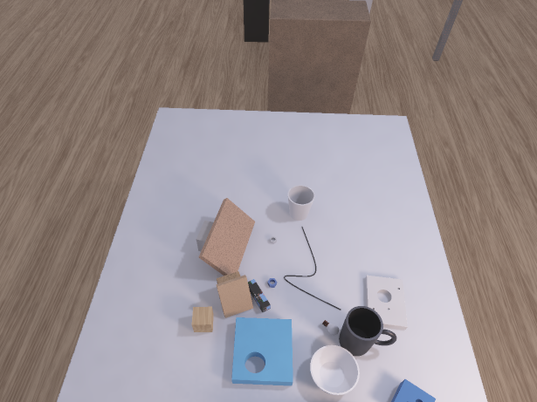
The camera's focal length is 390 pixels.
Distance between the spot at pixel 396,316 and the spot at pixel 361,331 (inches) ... 3.3 inches
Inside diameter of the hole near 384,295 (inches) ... 1.3 inches
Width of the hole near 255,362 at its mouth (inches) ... 1.7 inches
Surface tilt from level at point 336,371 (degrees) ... 1°
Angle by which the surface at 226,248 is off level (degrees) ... 45°
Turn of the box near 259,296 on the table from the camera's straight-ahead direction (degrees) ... 32°
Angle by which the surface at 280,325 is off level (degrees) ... 0°
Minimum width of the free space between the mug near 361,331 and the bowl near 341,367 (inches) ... 0.3 inches
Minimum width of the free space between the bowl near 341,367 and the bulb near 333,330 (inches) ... 1.5 inches
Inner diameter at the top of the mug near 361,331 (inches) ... 2.5 inches
